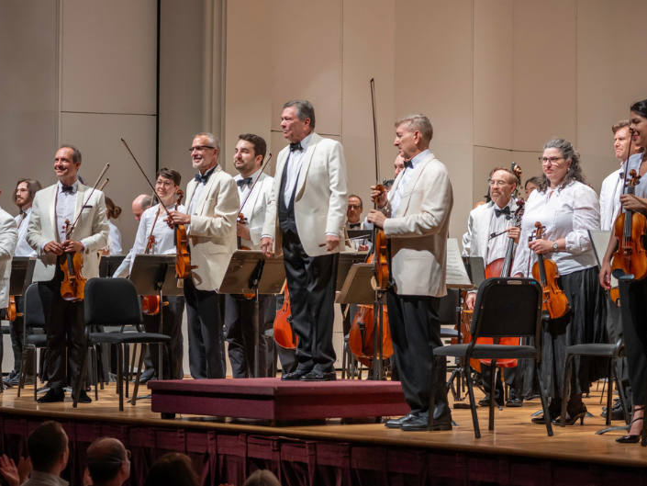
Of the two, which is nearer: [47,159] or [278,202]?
[278,202]

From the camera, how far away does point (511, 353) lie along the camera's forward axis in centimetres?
874

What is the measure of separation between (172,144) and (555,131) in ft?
16.6

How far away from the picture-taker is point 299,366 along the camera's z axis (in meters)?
9.85

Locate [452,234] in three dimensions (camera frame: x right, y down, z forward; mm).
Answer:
(1347, -86, 19887)

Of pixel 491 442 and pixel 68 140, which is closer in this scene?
pixel 491 442

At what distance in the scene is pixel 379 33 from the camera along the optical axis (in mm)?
19436

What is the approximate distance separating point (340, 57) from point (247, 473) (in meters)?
10.2

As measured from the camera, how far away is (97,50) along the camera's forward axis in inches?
741

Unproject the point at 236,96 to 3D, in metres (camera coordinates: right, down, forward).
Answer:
(-0.81, -1.36, 17.66)

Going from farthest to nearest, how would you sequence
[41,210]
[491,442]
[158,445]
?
1. [41,210]
2. [158,445]
3. [491,442]

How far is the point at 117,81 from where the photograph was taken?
18959 millimetres

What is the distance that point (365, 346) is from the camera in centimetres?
1194

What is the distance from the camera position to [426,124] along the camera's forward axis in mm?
9655

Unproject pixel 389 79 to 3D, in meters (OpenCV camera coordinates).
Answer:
(0.68, -1.67, 19.53)

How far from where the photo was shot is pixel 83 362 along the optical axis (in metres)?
11.6

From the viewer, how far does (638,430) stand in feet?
27.5

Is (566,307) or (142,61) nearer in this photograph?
(566,307)

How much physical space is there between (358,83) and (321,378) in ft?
32.0

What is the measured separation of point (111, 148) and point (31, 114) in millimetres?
856

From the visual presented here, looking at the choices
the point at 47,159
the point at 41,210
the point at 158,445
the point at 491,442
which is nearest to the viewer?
the point at 491,442

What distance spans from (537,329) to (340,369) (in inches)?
364

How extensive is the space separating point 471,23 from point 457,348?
474 inches
